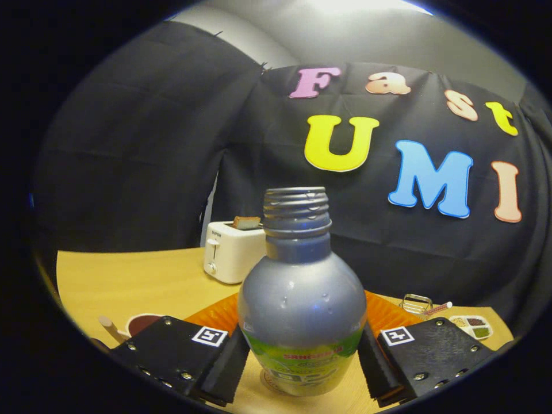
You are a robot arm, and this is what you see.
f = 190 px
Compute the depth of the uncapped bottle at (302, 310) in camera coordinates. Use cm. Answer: About 6.3 centimeters
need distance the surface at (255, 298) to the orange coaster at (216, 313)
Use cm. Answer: About 4.4 centimeters
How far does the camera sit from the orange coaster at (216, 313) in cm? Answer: About 9.4 centimeters
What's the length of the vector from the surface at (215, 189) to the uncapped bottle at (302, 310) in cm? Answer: About 109.7 centimeters
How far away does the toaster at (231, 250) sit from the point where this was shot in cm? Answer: About 45.0 centimeters
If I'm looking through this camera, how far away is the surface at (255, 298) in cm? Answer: About 7.4 centimeters
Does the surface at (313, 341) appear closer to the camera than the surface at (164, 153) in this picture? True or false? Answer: True
